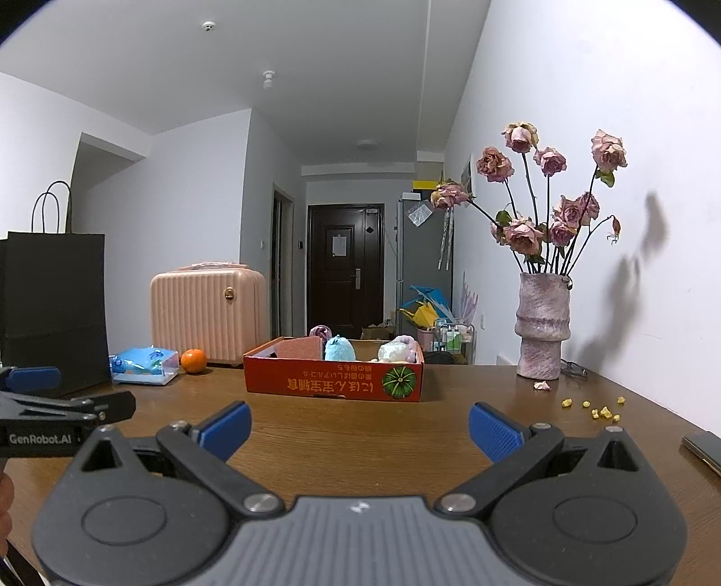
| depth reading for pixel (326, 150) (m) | 4.04 |
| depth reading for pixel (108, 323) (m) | 3.14 |
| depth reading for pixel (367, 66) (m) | 2.12 |
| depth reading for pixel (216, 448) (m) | 0.10 |
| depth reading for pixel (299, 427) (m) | 0.47 |
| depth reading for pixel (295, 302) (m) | 4.68 |
